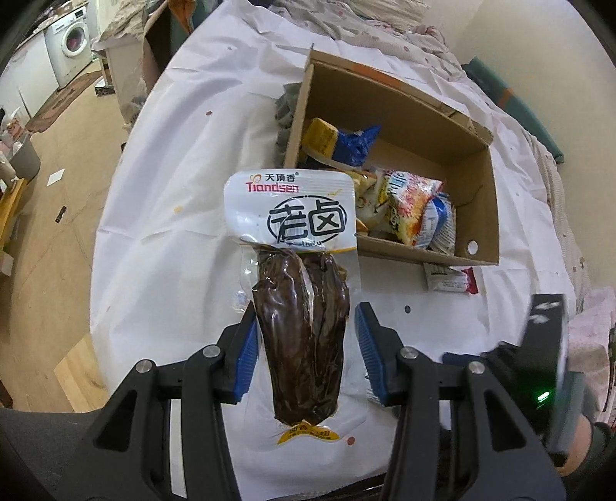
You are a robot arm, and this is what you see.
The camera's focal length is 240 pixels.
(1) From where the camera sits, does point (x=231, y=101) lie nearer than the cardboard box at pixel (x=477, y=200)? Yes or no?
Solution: No.
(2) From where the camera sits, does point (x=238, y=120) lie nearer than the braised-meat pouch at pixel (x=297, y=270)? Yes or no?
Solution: No.
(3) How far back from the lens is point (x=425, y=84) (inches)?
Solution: Approximately 24.2 inches.
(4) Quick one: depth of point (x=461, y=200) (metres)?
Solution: Approximately 0.317 metres.
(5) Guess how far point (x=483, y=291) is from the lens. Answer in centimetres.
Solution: Approximately 30.9 centimetres.
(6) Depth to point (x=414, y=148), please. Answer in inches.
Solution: Approximately 12.8 inches.
